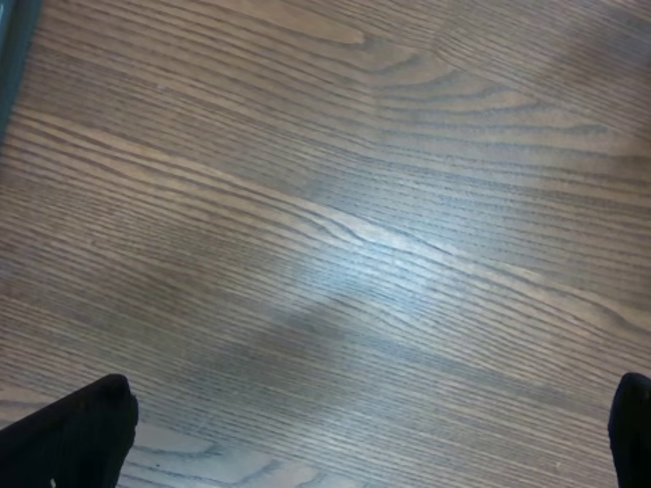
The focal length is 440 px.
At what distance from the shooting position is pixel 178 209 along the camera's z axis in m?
0.283

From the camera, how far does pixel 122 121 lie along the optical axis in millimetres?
285

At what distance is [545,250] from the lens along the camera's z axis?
0.298 m

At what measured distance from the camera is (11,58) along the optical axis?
270mm

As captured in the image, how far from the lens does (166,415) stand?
0.274 m

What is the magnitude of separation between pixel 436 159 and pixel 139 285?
8.22 inches

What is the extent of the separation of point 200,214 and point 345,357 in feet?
0.425

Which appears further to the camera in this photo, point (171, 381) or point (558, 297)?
point (558, 297)

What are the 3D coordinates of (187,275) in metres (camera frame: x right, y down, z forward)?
(-0.086, 0.020, 0.281)

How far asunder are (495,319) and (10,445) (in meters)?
0.278

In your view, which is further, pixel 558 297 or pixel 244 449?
pixel 558 297

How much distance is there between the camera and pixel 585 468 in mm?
289

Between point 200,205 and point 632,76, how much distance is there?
32.5cm

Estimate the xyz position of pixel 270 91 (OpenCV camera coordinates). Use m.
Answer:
(-0.036, -0.101, 0.293)

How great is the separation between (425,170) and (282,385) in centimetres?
16.9

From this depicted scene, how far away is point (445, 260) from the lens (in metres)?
0.293

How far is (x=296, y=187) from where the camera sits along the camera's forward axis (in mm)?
289

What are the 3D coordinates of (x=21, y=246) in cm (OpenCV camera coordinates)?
(-18.4, 0.1, 27.6)

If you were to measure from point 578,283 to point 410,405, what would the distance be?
5.72 inches

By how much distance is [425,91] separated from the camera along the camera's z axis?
300 mm

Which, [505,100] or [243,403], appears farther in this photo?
[505,100]
